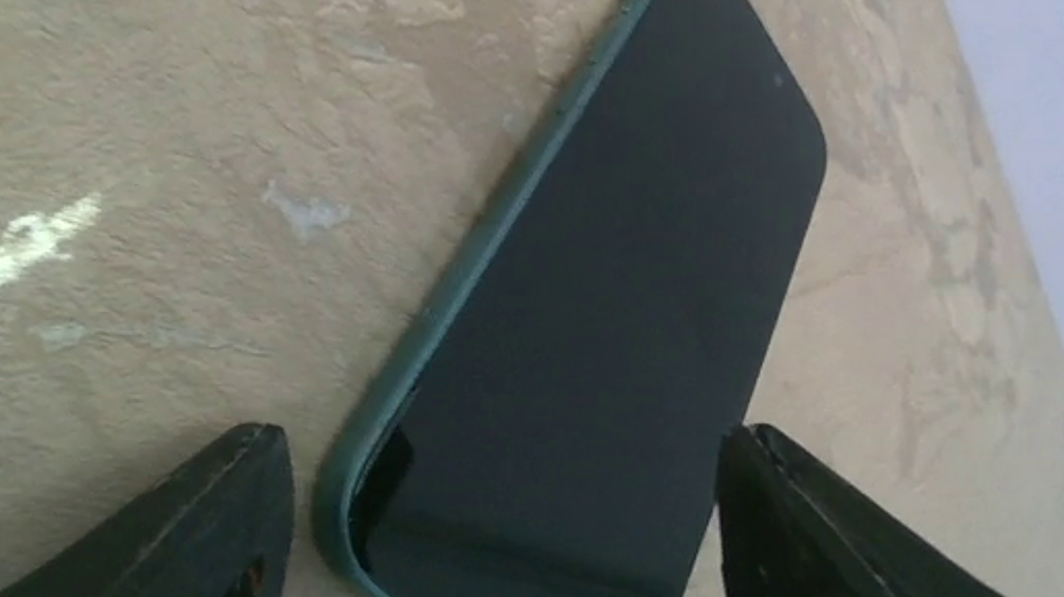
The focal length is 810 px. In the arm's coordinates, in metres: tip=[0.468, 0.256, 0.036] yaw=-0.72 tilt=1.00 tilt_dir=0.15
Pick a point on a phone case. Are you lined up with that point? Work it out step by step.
Phone case: at (354, 453)
Where the gripper would land if lowered vertically: (418, 464)
Offset right in the picture ≈ -0.008 m
Offset up in the picture ≈ 0.002 m
Picture right, in the arm's axes = (cos(yaw), sin(yaw)) = (cos(-0.72), sin(-0.72)) = (0.752, -0.659)
Picture up, in the arm's axes = (-sin(yaw), cos(yaw)) = (0.659, 0.752)
Move = offset right × picture right + offset up × picture up = -0.008 × (0.752, -0.659) + 0.002 × (0.659, 0.752) = (-0.005, 0.007) m
Target = tip + move = (0.468, 0.256) + (-0.005, 0.007) = (0.463, 0.263) m
Distance to move = √((-0.005)² + 0.007²) = 0.009 m
Lined up (within 0.02 m)? 0.009 < 0.02, so yes
